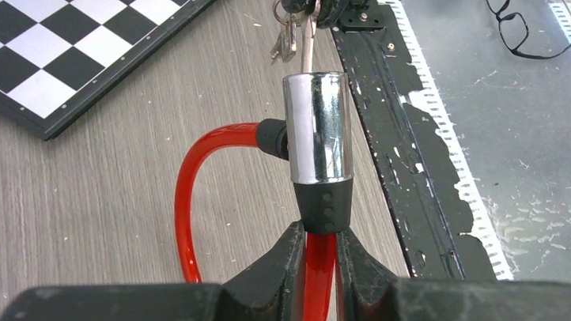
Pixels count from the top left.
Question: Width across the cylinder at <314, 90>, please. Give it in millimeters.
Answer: 23 mm

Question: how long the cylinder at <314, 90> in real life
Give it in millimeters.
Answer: 38 mm

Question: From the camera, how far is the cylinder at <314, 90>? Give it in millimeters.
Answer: 116 mm

